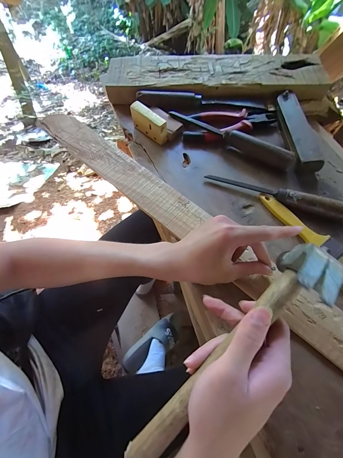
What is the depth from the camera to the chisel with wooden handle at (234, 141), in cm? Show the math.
Edges: (168, 113), (294, 162)
True span across the view ≈ 24.7 cm
Span in the image = √((294 − 168)² + (162 − 113)²) = 135 px
Focal length ≈ 230 px
Depth = focal length × true span / span in the image = 230 × 24.7 / 135 = 42.1 cm
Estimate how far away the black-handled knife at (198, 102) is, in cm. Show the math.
Edges: (137, 99), (263, 104)
True span across the view ≈ 25.2 cm
Span in the image = √((263 − 137)² + (104 − 99)²) = 126 px
Depth = focal length × true span / span in the image = 230 × 25.2 / 126 = 46.0 cm
